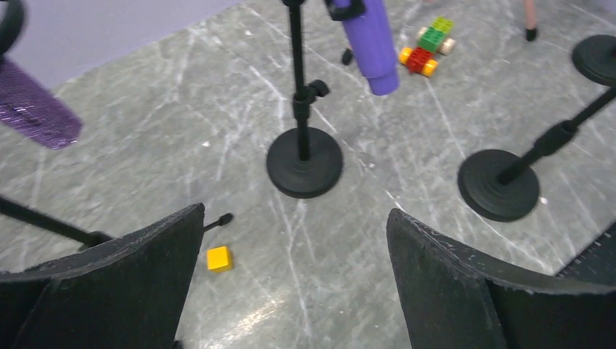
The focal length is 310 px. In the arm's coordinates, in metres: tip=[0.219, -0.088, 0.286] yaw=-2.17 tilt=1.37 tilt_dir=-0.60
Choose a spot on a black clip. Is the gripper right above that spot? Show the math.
Black clip: at (341, 14)
Where the gripper would land: (309, 292)
Error right in the picture ≈ 0.028 m
Error up in the picture ≈ 0.140 m
Picture right, in the arm's axes = (cos(yaw), sin(yaw)) = (cos(-2.17), sin(-2.17)) = (-0.564, -0.826)
Picture up, in the arm's axes = (-sin(yaw), cos(yaw)) = (0.826, -0.564)
Move = error right × picture right + error up × picture up = 0.028 × (-0.564, -0.826) + 0.140 × (0.826, -0.564) = (0.100, -0.102) m
New position = tip + move = (0.219, -0.088) + (0.100, -0.102) = (0.319, -0.190) m
Length of the move = √(0.100² + (-0.102)²) = 0.143 m
Lined up (within 0.02 m)? 0.143 ≥ 0.02, so no
